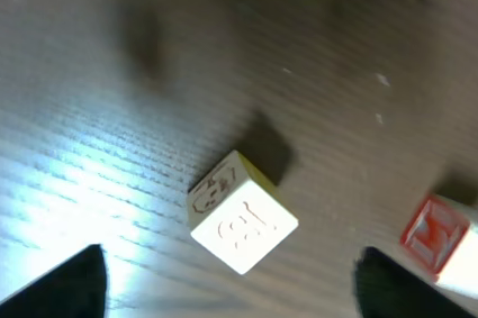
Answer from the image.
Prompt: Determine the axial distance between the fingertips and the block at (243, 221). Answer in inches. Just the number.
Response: 1.3

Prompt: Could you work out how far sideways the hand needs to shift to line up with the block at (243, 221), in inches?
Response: 0.2 right

